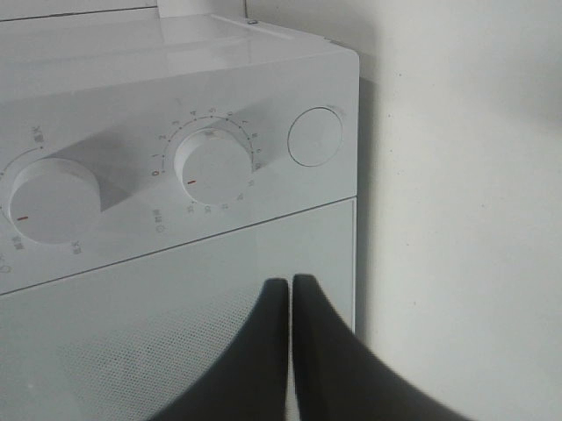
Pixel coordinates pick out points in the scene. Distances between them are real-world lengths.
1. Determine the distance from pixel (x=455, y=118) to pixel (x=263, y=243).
~12.8 cm.
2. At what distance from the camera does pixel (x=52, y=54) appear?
~25.7 cm.
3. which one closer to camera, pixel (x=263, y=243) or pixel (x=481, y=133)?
Pixel (x=481, y=133).
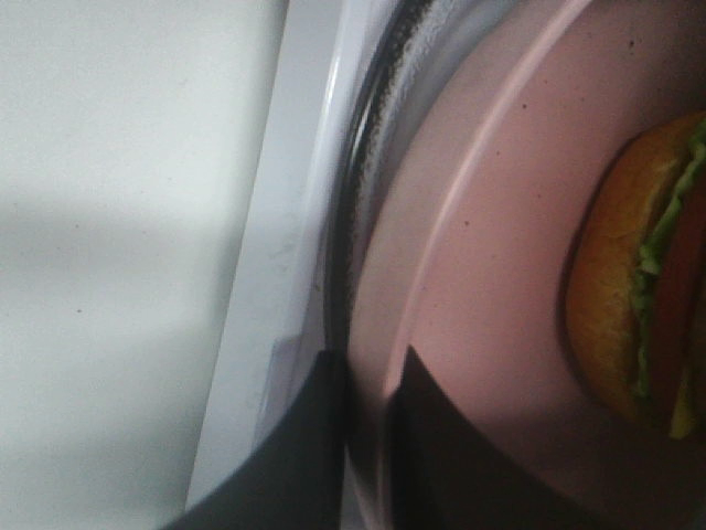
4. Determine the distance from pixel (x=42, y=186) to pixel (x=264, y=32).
~7.7 cm.
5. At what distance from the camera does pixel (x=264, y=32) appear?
~17.0 cm.
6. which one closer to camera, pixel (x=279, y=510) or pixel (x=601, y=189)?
Pixel (x=279, y=510).
